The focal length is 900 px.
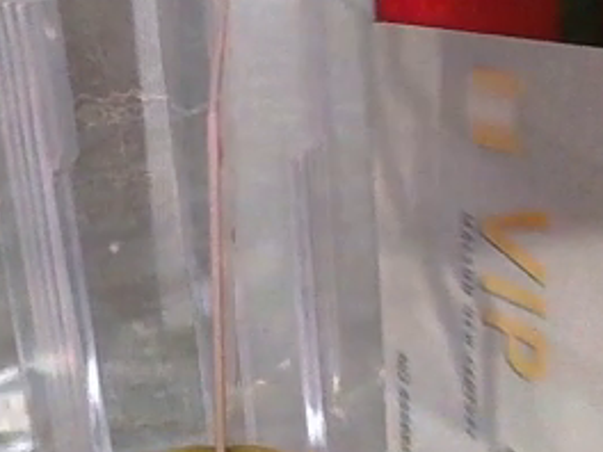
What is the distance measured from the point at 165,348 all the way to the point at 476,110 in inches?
3.47

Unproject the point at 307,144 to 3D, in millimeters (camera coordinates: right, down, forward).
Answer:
(1, -16, 170)

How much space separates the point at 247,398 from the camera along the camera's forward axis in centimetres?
18.9

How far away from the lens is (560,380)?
0.124 m

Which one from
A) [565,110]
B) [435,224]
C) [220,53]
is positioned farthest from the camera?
[220,53]

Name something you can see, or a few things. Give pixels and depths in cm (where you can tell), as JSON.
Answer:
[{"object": "credit card", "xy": [222, 229], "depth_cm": 17.5}, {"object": "clear rack", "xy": [12, 211]}]

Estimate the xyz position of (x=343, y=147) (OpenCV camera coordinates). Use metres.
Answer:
(0.008, -0.015, 0.171)

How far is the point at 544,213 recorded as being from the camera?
120mm

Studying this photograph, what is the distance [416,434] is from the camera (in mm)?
161

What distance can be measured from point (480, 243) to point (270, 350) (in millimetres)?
66

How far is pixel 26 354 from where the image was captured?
18.0cm

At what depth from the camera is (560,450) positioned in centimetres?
12.7

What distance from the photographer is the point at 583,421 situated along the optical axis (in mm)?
123

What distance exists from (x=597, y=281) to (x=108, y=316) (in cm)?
10.1

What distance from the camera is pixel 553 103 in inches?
4.53

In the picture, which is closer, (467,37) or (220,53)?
(467,37)

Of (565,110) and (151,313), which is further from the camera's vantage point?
(151,313)
